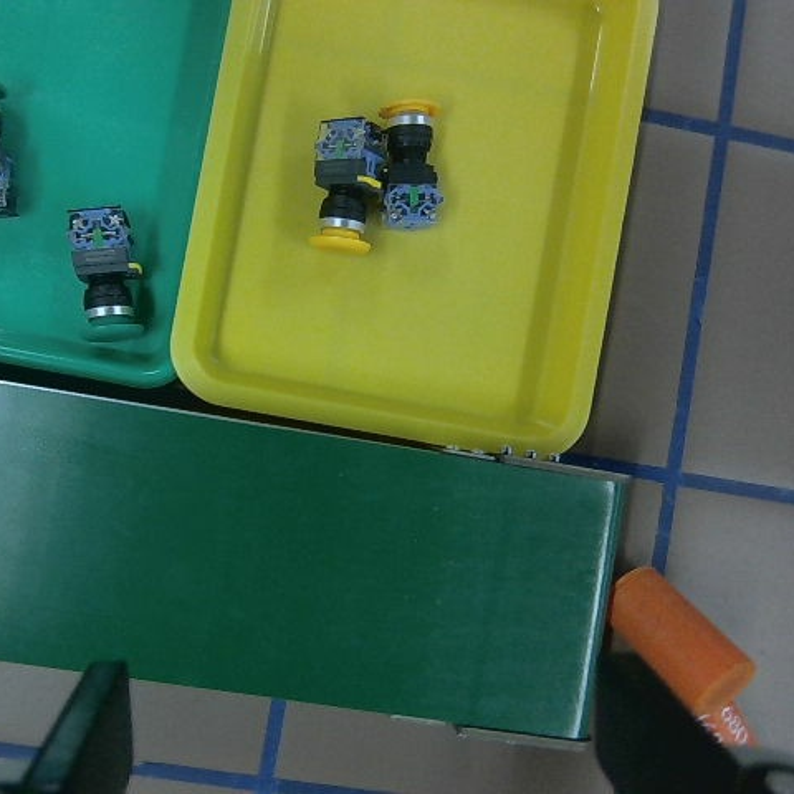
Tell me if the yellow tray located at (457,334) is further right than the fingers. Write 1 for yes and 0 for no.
1
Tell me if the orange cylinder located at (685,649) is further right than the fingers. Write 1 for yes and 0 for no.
1
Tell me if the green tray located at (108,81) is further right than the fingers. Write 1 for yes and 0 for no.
0
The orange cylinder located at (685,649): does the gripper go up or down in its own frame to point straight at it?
Down.
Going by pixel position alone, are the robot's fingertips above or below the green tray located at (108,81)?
Below.
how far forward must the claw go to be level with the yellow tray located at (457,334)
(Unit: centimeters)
Approx. 34.9 centimeters.
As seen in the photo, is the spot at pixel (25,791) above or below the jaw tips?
Below.
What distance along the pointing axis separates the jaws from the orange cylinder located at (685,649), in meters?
Approx. 0.275 meters.
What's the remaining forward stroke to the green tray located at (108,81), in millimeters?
Approx. 352 millimeters.
